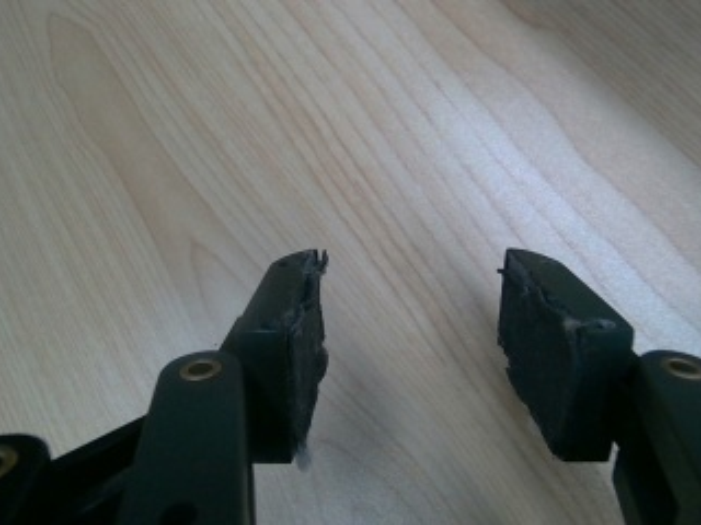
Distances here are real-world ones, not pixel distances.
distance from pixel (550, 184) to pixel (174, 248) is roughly 0.122 metres
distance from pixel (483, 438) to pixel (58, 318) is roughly 0.151 metres
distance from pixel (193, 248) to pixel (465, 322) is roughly 0.093 metres
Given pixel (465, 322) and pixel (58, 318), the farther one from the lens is pixel (58, 318).
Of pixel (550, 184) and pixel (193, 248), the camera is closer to pixel (550, 184).
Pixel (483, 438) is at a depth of 0.125 metres.
